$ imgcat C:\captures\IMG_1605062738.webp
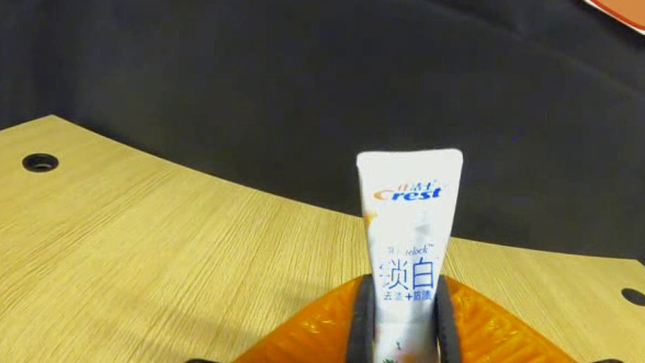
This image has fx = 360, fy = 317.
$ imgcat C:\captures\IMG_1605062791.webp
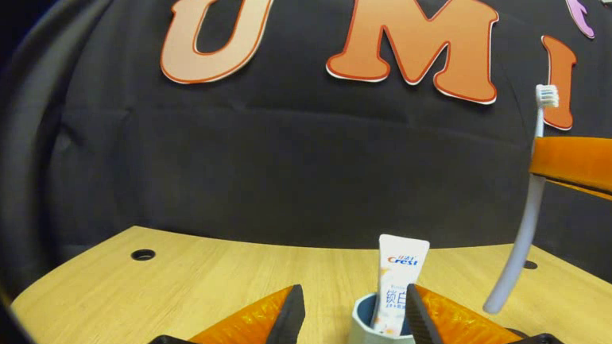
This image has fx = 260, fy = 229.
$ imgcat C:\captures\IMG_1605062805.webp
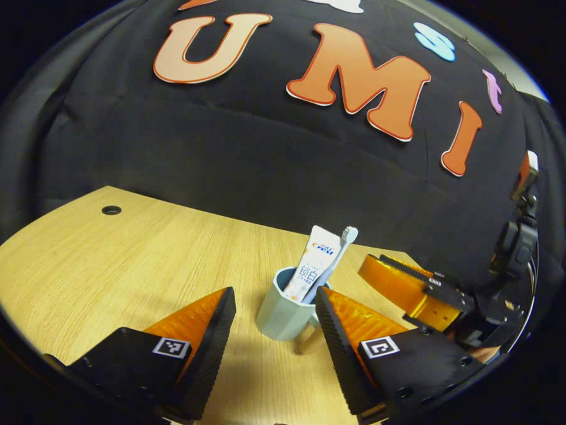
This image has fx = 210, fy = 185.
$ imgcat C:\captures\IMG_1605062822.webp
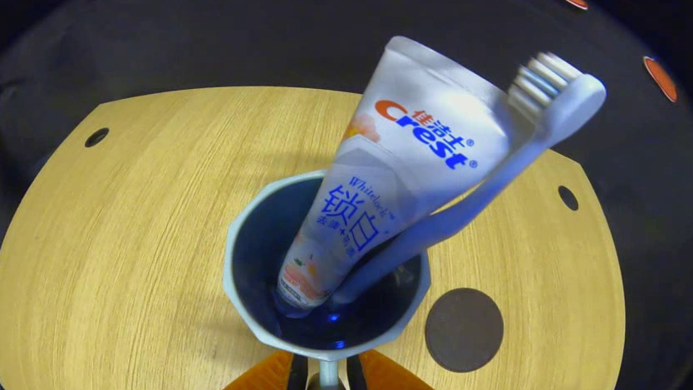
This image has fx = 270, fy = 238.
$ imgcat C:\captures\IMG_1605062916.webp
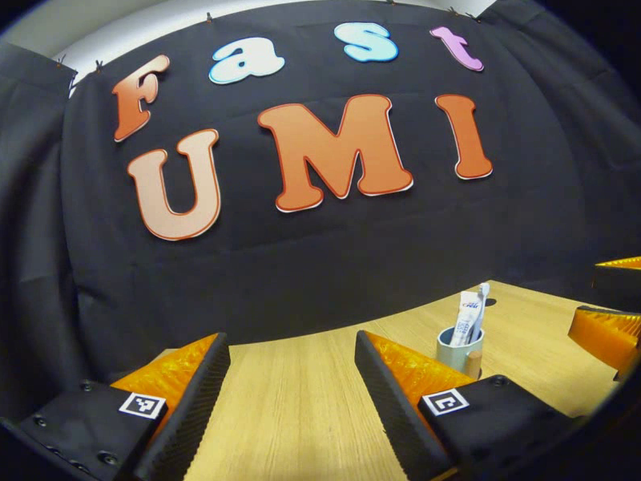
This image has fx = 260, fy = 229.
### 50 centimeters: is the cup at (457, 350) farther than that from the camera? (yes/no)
No

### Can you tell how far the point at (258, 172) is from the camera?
59.8 centimeters

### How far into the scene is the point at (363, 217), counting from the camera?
62.8 centimeters

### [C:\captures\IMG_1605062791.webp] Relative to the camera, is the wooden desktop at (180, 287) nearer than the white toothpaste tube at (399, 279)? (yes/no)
No

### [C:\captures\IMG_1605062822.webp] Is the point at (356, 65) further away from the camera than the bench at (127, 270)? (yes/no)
Yes

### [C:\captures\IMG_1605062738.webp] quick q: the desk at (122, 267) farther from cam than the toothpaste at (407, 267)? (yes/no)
Yes

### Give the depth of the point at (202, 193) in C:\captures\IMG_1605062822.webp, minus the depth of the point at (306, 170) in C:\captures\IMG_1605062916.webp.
-32.0 centimeters

